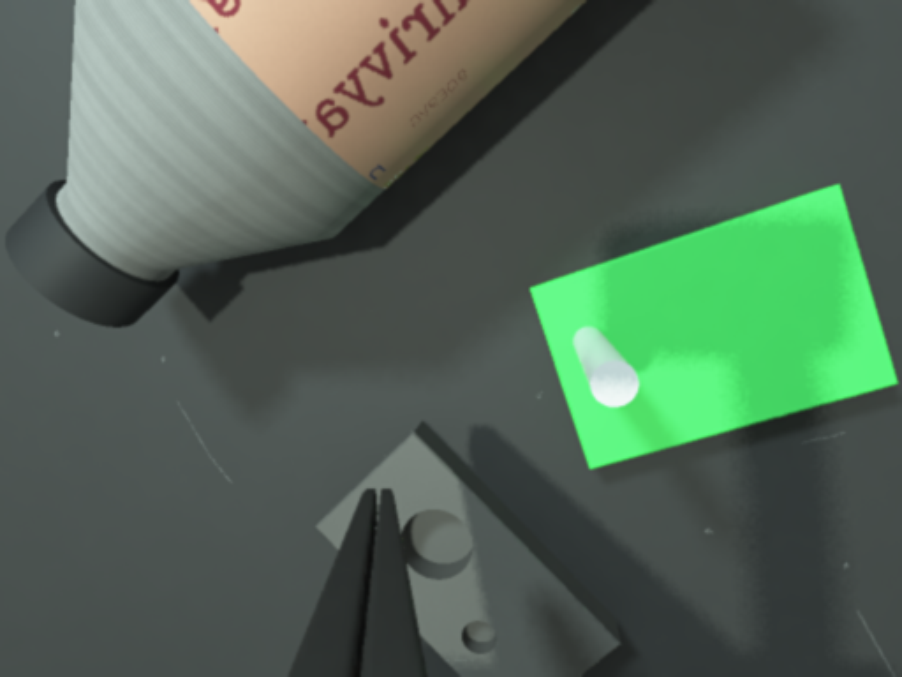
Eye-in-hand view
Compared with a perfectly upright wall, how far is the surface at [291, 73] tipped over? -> 60 degrees
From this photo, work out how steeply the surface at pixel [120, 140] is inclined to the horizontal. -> 31 degrees
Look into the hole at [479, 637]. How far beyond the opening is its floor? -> 0.5 centimetres
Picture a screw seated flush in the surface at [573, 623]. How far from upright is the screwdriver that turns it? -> 0 degrees
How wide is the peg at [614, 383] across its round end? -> 0.7 centimetres
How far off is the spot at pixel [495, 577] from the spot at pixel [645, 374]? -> 6.0 centimetres
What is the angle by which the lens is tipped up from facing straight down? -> 11 degrees
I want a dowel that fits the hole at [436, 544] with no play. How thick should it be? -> 1.8 centimetres
